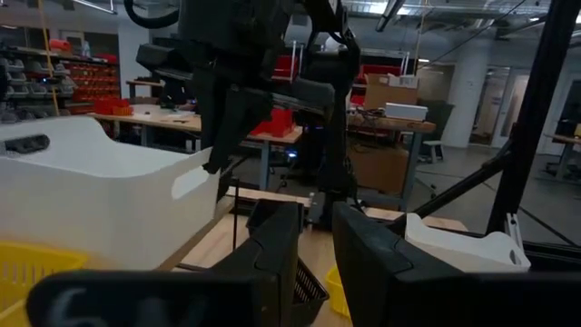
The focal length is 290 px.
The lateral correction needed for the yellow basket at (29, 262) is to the left.
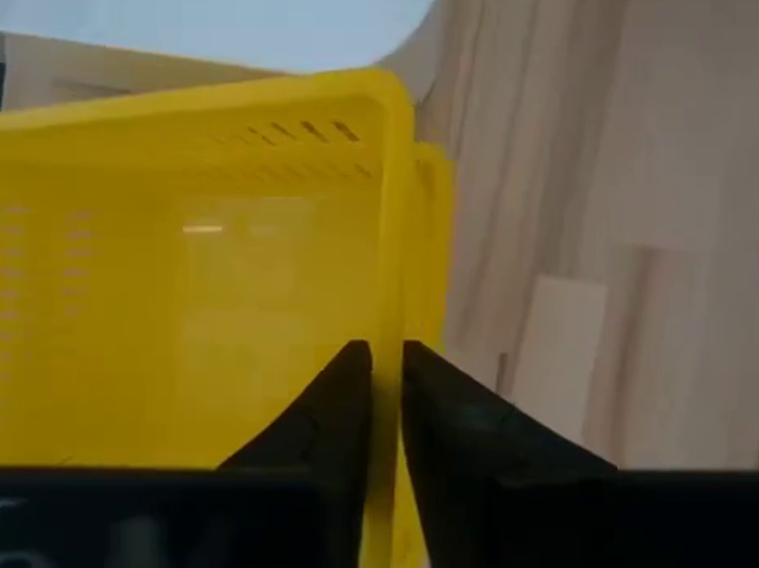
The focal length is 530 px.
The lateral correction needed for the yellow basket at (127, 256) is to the left.
